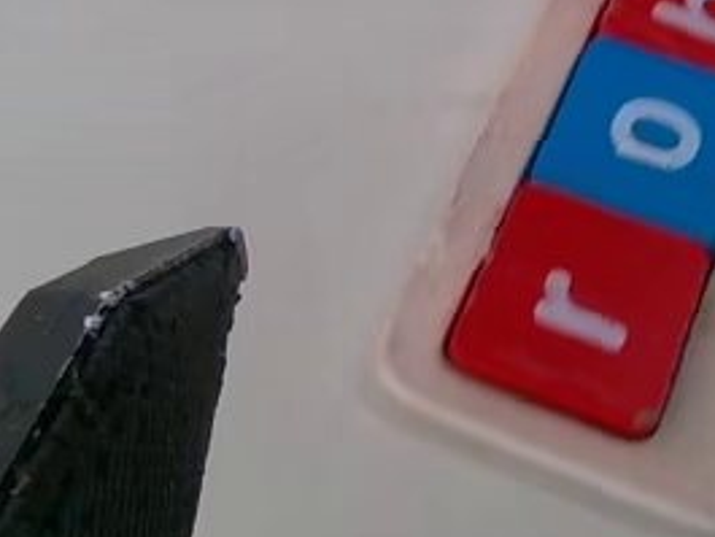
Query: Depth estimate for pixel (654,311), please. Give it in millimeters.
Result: ~148 millimeters
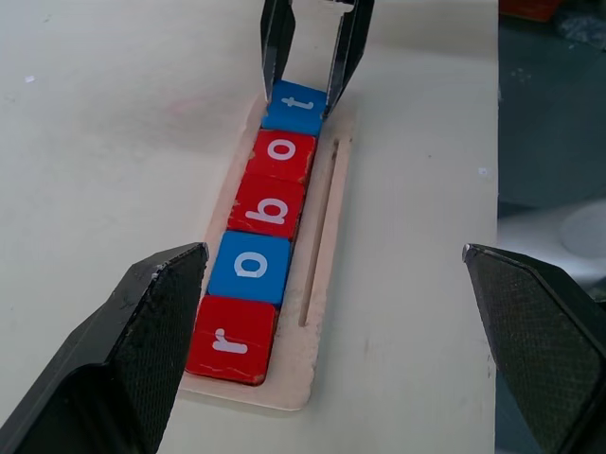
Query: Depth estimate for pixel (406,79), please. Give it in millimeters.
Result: ~239 millimeters
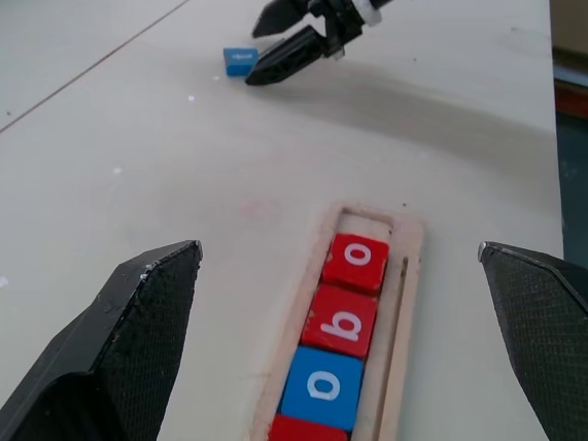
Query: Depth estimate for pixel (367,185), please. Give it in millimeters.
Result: ~269 millimeters
